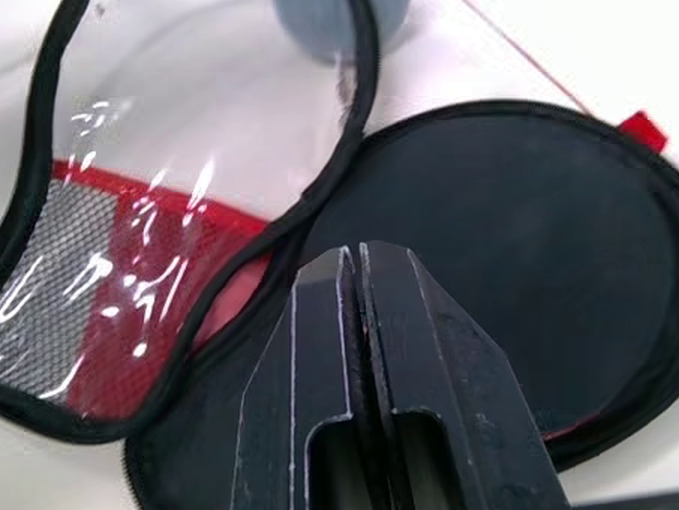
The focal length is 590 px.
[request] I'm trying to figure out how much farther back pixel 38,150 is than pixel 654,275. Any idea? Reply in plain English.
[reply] Depth-wise, pixel 38,150 exceeds pixel 654,275 by 5.8 cm.
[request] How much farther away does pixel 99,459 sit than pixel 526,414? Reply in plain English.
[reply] Relative to the camera, pixel 99,459 is deeper than pixel 526,414 by 15.5 cm.
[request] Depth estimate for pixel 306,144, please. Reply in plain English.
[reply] The distance from the camera to pixel 306,144 is 30.7 cm.
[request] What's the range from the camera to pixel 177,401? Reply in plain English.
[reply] Seen from the camera, pixel 177,401 lies at a depth of 23.1 cm.
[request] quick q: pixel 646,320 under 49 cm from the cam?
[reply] yes
